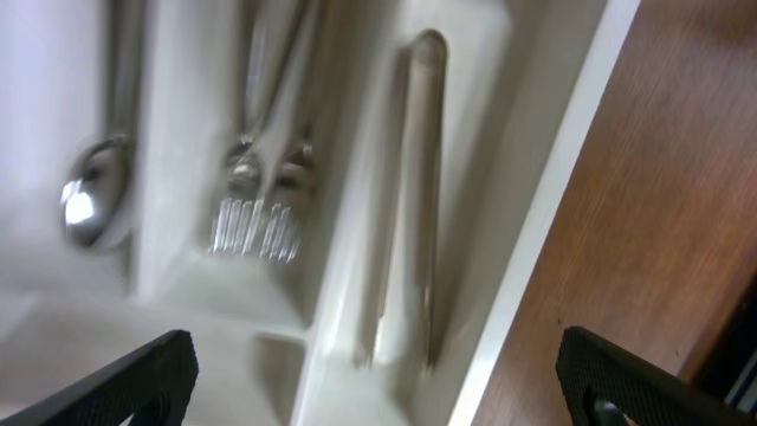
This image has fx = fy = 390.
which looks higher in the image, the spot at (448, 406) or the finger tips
The finger tips are higher in the image.
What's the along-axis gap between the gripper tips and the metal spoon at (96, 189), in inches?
Along where the gripper points, the separation between its tips and the metal spoon at (96, 189) is 5.9 inches.
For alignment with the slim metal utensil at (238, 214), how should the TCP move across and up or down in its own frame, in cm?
The sideways and vertical offset from the gripper's axis to the slim metal utensil at (238, 214) is 9.1 centimetres left and 3.7 centimetres down.
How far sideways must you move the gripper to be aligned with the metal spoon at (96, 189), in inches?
The horizontal offset in the image from the tool tip to the metal spoon at (96, 189) is 7.0 inches left.
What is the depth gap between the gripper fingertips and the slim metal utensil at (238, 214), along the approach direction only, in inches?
Projected onto the approach axis, the distance from the fingertips to the slim metal utensil at (238, 214) comes to 5.9 inches.
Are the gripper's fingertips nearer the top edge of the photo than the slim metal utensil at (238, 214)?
No.
